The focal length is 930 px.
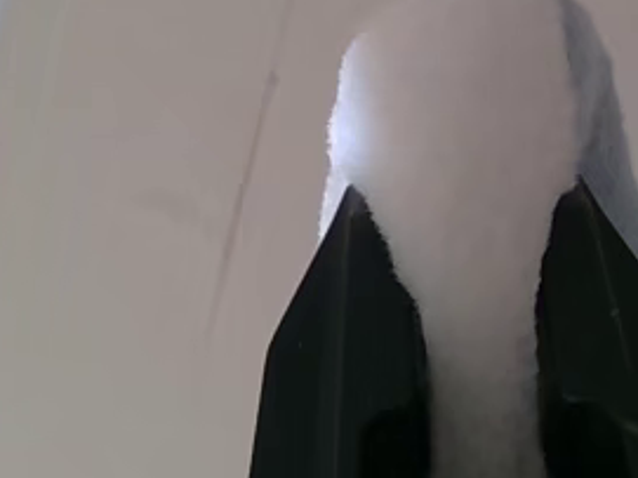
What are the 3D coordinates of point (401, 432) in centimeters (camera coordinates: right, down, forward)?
(0.8, 1.8, 9.0)

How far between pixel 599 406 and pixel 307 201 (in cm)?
28.0

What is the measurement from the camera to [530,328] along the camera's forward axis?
3.99 inches

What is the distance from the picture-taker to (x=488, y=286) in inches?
4.07

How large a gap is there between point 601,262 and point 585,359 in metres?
0.01

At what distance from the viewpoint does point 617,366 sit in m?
0.09

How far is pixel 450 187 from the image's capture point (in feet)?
0.36

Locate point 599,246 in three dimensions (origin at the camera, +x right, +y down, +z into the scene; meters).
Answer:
(0.032, 0.001, 0.103)

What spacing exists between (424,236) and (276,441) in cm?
3.2

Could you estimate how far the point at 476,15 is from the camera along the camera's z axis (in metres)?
0.12

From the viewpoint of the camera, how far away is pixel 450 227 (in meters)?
0.11

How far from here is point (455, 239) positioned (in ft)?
0.35

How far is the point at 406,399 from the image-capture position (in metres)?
0.09

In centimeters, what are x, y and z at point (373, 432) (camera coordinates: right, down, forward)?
(0.5, 1.7, 8.6)

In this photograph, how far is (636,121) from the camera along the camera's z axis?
0.759 feet
